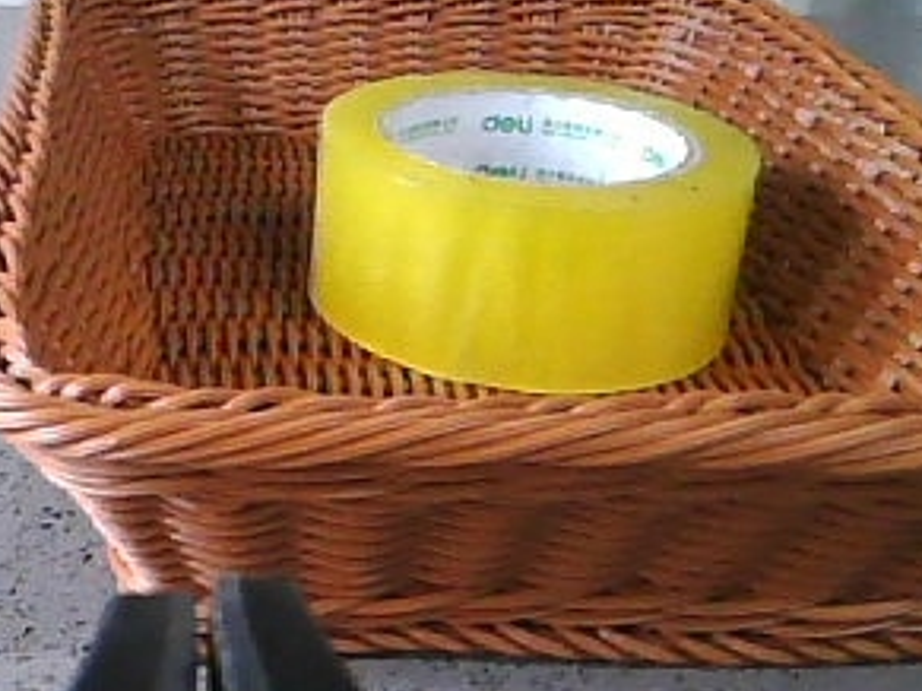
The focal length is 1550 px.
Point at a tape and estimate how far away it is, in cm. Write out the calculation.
Pixel: (524, 229)
Endpoints: (314, 215), (740, 250)
Apparent size = sqrt((740 - 314)^2 + (250 - 215)^2) = 427 px
Physical size ≈ 10.4 cm
Distance from the camera = focal length * physical size / apparent size = 1550 * 10.4 / 427 = 37.8 cm
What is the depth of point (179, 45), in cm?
54.4
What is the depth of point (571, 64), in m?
0.552
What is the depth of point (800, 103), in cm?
45.9
